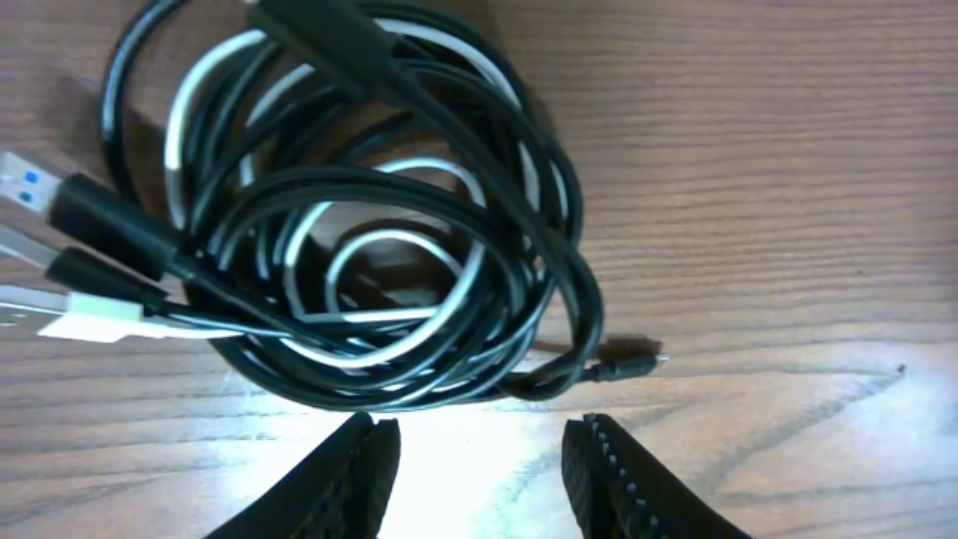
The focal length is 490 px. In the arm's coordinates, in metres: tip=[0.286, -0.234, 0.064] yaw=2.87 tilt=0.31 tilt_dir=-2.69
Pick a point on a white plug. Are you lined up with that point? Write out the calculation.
White plug: at (90, 322)
Spot straight below the gripper: (445, 356)
Gap right in the picture ≈ -0.078 m
Gap up in the picture ≈ 0.019 m
Picture right, in the arm's axes = (cos(yaw), sin(yaw)) = (cos(2.87), sin(2.87)) = (-0.963, 0.268)
Picture up, in the arm's axes = (-sin(yaw), cos(yaw)) = (-0.268, -0.963)
Move = gap right × picture right + gap up × picture up = -0.078 × (-0.963, 0.268) + 0.019 × (-0.268, -0.963) = (0.070, -0.039) m
Target = tip + move = (0.286, -0.234) + (0.070, -0.039) = (0.356, -0.273) m
Distance to move = √(0.070² + (-0.039)²) = 0.080 m
Lined up (within 0.02 m)? 0.080 ≥ 0.02, so no
